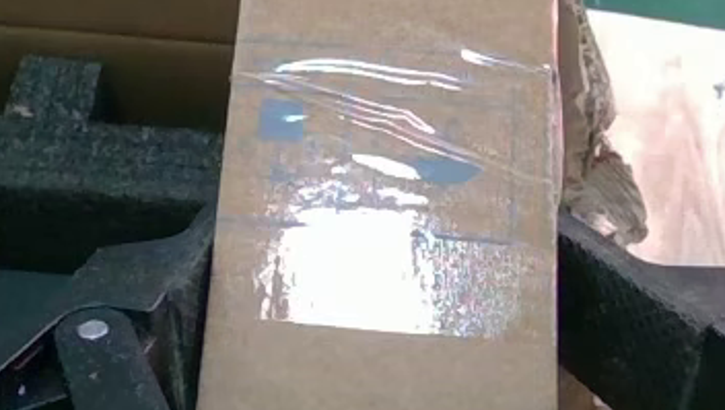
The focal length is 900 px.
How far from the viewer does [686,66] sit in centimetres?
129.4

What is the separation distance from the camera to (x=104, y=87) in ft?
1.46

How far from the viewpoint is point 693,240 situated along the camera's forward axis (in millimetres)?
1169

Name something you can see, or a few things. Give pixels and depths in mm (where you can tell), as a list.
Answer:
- small taped box (384, 283)
- black foam blocks (3, 184): 395 mm

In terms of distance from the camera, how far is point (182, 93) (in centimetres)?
46.5

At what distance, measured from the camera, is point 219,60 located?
0.45 meters

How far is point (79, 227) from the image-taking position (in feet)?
1.37

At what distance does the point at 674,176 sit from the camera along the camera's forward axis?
3.961 feet

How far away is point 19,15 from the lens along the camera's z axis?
0.42 m
